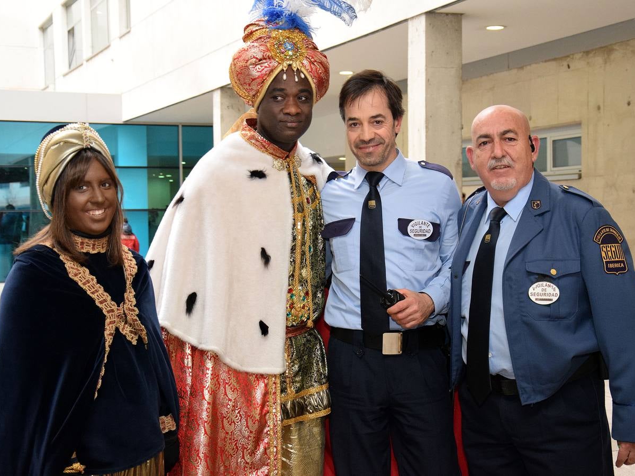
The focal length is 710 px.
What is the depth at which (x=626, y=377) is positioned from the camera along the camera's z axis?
2.47 metres

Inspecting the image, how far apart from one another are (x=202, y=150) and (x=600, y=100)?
38.8ft

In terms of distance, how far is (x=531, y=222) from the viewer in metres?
2.67

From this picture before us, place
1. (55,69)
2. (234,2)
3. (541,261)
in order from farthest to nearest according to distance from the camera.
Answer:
(55,69), (234,2), (541,261)

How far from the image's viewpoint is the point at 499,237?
277 cm

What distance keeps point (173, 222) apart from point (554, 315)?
5.11ft

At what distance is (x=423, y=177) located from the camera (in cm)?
313

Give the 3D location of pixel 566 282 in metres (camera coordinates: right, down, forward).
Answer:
(0.91, 0.16, 2.57)

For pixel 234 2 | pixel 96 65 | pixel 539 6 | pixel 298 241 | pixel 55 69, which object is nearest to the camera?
pixel 298 241

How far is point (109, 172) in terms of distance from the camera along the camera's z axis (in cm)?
242

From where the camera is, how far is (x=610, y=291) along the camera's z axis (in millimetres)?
2487

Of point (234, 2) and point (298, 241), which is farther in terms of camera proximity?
point (234, 2)

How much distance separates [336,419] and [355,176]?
107 cm

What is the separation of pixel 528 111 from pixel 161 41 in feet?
28.1

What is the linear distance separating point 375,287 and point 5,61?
28577 millimetres

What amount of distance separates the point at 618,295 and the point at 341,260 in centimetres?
112

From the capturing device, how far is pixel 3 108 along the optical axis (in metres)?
17.0

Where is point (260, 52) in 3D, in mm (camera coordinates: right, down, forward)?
(-242, -789, 3013)

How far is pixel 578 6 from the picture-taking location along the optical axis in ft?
23.7

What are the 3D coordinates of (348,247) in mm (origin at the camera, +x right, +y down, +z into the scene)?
(133, 42, 3044)

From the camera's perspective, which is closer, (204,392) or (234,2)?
(204,392)

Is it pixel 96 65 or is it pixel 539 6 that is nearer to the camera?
pixel 539 6

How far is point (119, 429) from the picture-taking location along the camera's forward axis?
2303 millimetres
